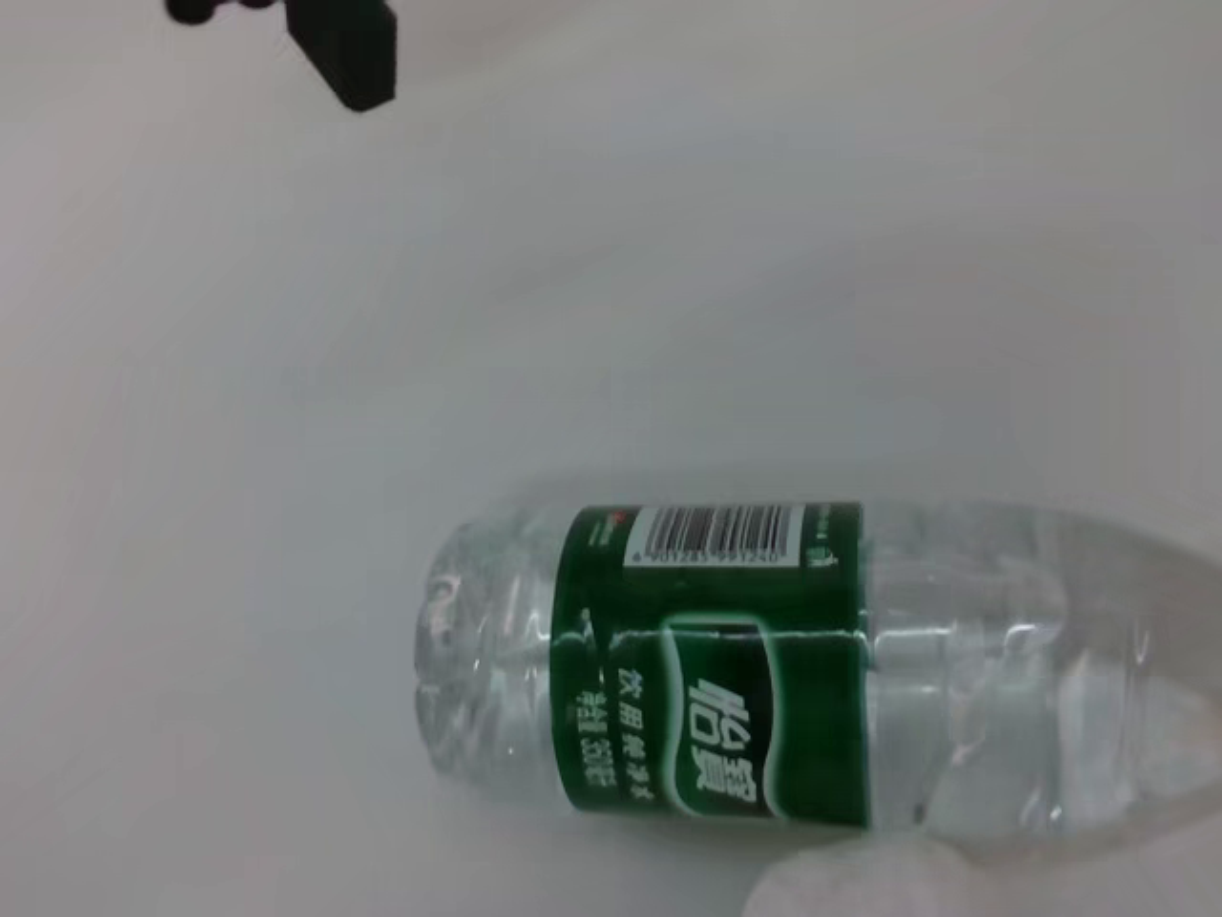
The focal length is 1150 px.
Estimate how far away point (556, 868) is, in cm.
23.9
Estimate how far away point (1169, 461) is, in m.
0.26
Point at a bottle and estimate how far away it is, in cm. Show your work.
Location: (957, 669)
Endpoints: (816, 819), (823, 504)
Size in the image = √((823 − 816)² + (819 − 504)²) = 315 px
Physical size ≈ 5.5 cm
Distance from the camera = focal length × physical size / size in the image = 1150 × 5.5 / 315 = 20.1 cm
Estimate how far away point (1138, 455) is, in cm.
25.7
